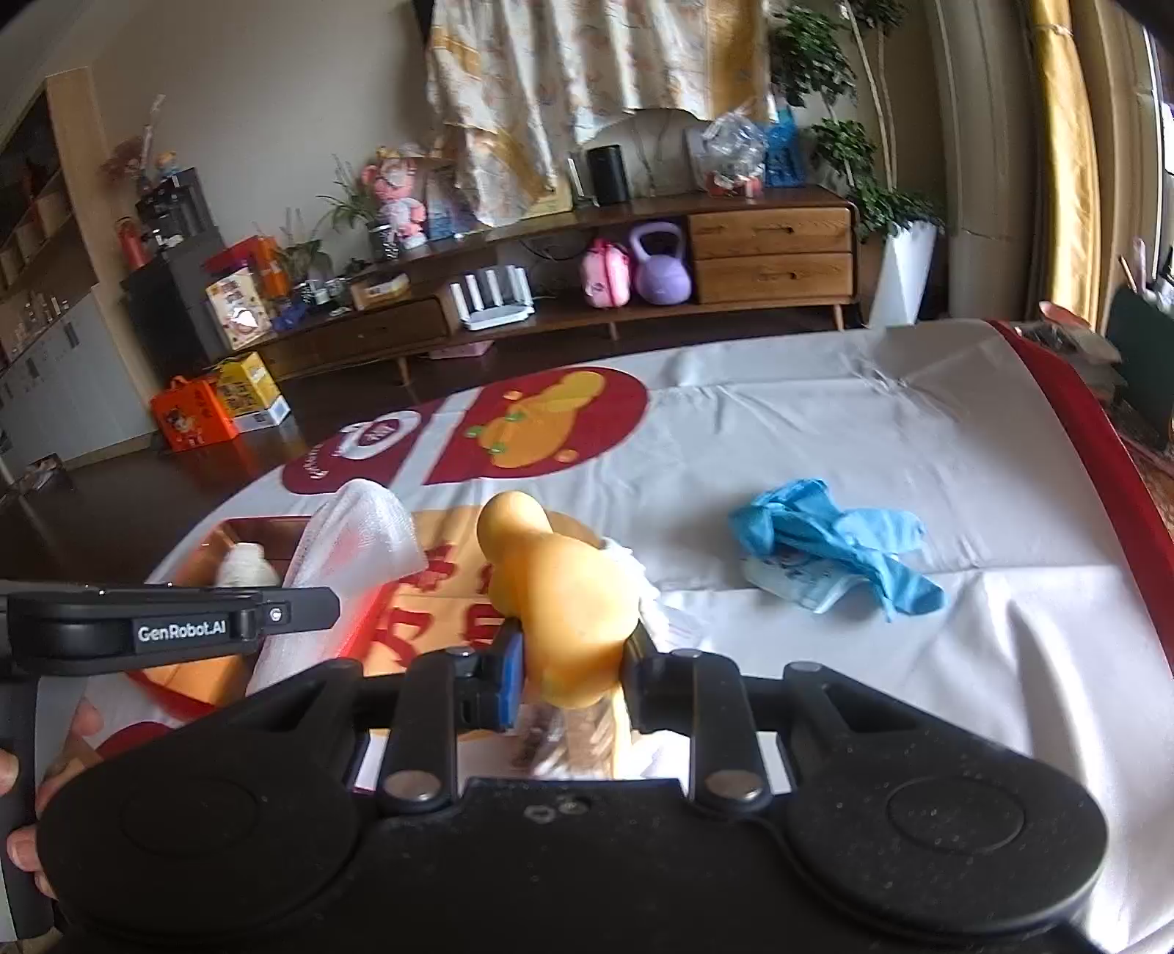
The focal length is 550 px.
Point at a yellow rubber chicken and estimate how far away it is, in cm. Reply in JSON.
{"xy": [577, 607], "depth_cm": 12.8}
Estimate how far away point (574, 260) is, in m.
1.863
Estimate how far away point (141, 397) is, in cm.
217.0
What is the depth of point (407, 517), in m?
0.230
